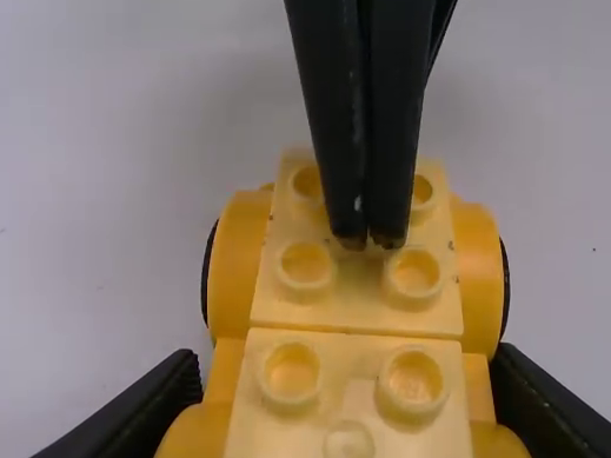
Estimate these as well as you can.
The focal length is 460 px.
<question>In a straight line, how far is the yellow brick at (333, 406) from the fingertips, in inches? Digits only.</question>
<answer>1.4</answer>
